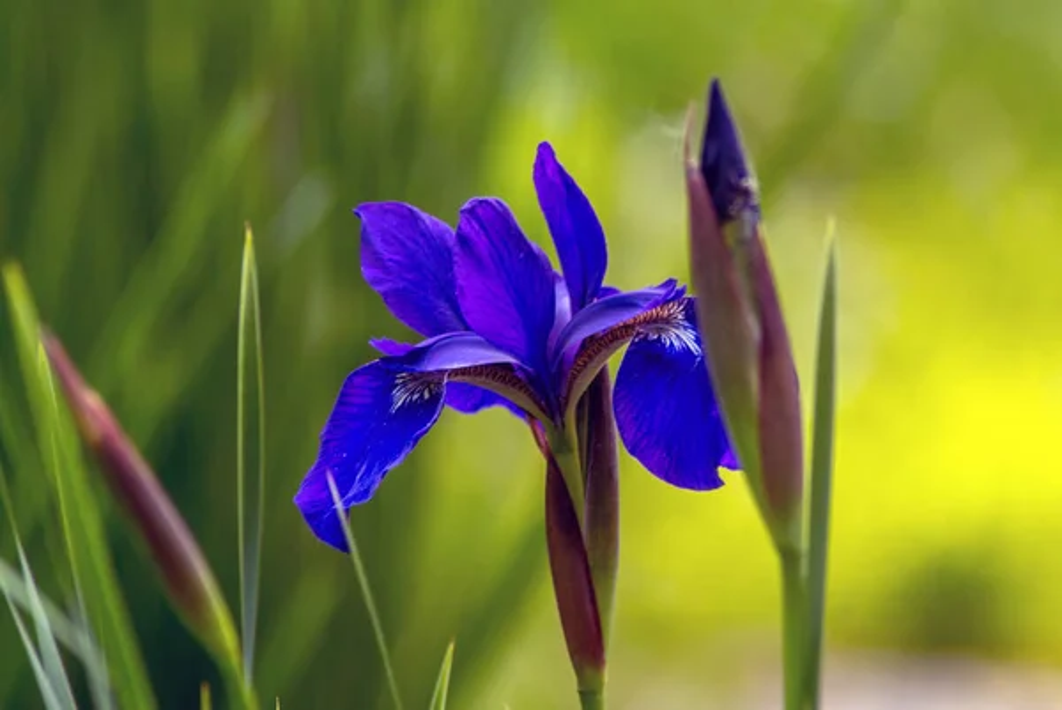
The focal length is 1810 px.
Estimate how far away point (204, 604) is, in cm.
33.1
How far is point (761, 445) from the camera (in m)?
0.268
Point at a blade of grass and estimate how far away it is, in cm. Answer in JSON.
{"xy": [822, 470], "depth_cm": 27.0}
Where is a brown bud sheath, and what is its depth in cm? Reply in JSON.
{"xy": [744, 323], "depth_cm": 26.6}
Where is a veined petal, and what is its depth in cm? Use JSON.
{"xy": [671, 408], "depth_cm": 34.0}
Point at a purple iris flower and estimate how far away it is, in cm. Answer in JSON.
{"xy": [512, 346], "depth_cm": 32.8}
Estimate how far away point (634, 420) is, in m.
0.343
